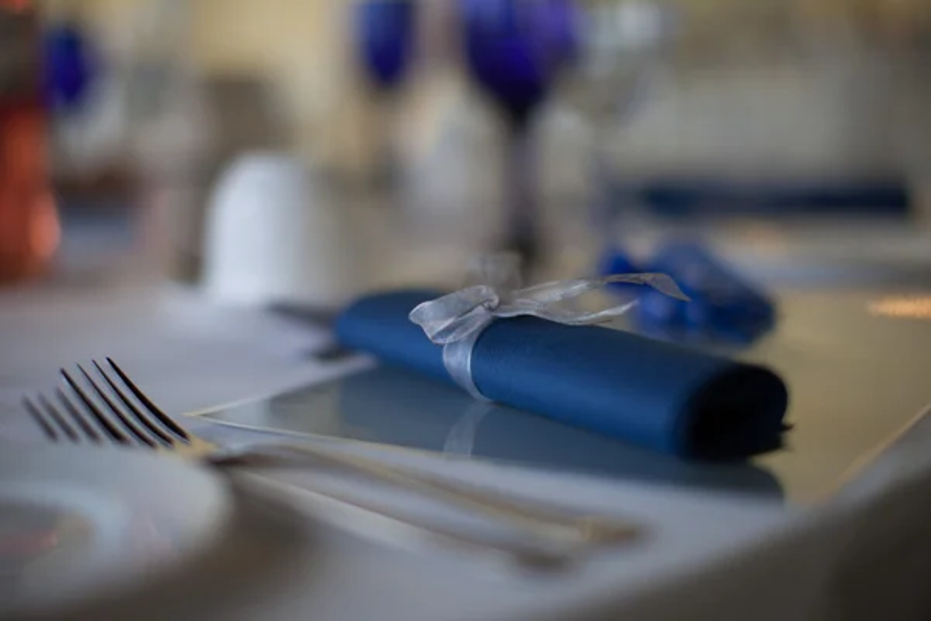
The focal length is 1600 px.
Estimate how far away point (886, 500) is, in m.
0.489
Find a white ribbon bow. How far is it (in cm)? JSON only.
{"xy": [514, 301], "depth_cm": 59.5}
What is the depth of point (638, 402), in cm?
51.5
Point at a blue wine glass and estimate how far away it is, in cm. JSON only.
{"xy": [67, 65], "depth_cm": 132.7}
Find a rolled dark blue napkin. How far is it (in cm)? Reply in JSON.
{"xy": [591, 378], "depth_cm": 53.5}
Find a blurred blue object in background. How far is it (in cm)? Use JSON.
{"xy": [706, 295], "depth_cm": 74.3}
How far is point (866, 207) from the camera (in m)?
1.225
